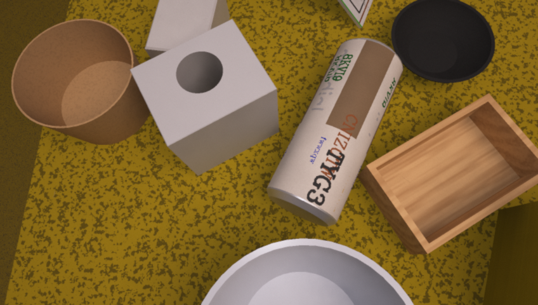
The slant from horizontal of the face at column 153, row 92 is 0°.
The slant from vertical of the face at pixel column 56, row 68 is 7°.
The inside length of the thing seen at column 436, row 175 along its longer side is 98 mm.
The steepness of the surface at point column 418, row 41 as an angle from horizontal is 0°.
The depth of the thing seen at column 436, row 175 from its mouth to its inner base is 28 mm.
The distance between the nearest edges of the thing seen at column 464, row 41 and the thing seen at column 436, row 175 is 18 mm.
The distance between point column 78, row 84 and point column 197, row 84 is 119 mm.
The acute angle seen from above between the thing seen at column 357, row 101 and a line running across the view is 63°.
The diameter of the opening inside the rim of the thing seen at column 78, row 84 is 86 mm.
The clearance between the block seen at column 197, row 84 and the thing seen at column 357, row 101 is 16 mm.
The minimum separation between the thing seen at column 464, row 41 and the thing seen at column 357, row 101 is 10 mm.
